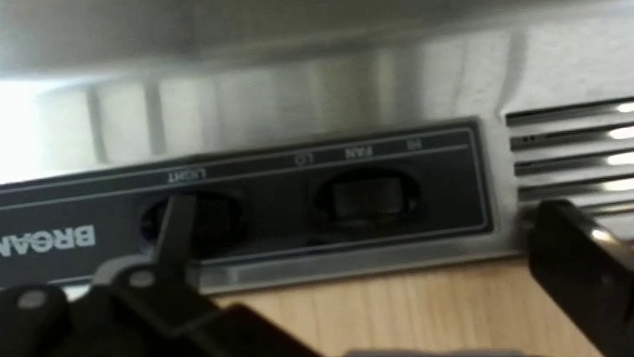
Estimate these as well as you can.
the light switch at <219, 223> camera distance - 0.16m.
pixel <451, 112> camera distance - 0.17m.
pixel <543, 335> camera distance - 0.17m.
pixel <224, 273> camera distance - 0.16m.
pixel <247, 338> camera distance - 0.09m.
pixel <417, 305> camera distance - 0.17m.
